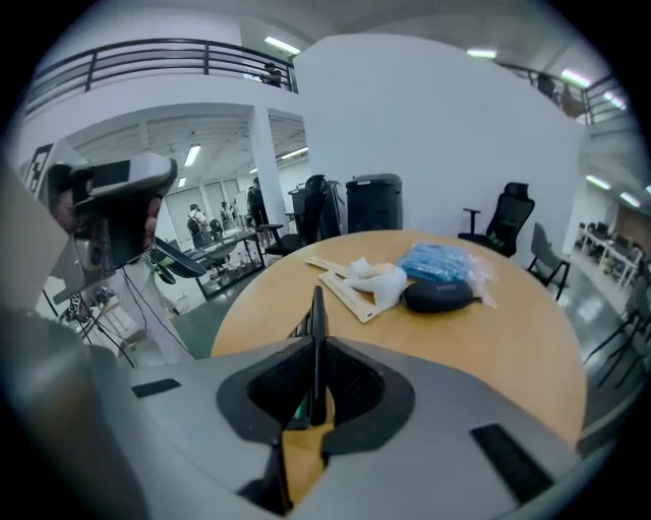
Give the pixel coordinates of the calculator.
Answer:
(317, 340)

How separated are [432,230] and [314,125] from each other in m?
2.369

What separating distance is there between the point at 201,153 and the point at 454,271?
15.191 ft

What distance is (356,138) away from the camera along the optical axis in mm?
1778

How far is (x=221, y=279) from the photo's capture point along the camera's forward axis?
2.010 meters

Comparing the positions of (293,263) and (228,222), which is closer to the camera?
(293,263)

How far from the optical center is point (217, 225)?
2441 millimetres

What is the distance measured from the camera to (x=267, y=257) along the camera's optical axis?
2.678 m

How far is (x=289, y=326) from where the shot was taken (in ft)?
1.024

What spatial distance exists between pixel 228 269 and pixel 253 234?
2.671 ft

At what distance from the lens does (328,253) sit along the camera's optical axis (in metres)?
0.603

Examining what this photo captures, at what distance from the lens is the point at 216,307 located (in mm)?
1628

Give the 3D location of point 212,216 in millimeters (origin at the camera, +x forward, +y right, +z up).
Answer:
(4747, -4066, 1594)

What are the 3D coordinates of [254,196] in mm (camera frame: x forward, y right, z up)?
(2760, -1371, 1271)

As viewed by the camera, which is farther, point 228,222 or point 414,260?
point 228,222

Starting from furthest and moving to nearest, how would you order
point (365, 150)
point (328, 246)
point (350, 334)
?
1. point (365, 150)
2. point (328, 246)
3. point (350, 334)

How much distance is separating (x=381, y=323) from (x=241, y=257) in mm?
2510

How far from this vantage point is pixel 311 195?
4.085 feet
